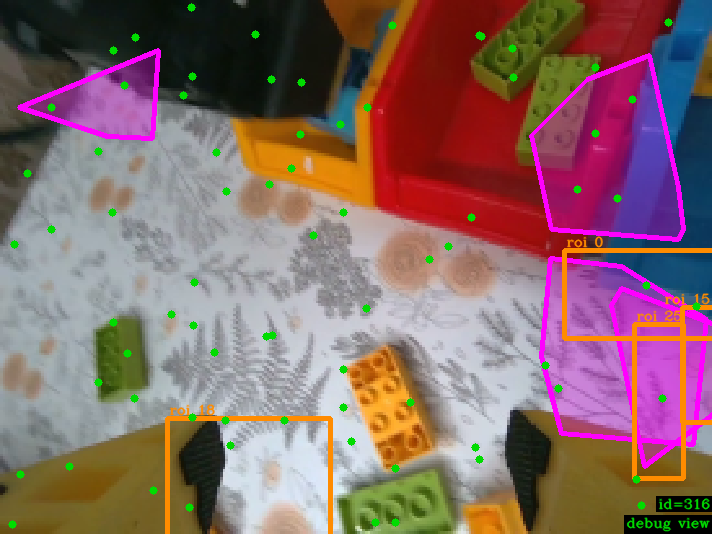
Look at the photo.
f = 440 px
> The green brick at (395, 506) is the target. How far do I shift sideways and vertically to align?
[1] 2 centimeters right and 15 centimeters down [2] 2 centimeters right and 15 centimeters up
1
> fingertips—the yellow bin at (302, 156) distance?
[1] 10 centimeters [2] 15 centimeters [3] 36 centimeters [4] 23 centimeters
4
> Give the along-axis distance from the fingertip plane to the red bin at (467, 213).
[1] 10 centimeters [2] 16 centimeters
2
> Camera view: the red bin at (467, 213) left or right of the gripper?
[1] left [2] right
2
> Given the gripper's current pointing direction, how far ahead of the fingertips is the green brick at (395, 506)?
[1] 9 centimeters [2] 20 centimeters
1
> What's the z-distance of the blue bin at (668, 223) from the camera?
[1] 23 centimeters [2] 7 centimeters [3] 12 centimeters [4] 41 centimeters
1
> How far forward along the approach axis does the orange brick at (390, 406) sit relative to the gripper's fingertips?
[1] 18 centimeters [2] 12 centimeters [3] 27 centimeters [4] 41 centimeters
2
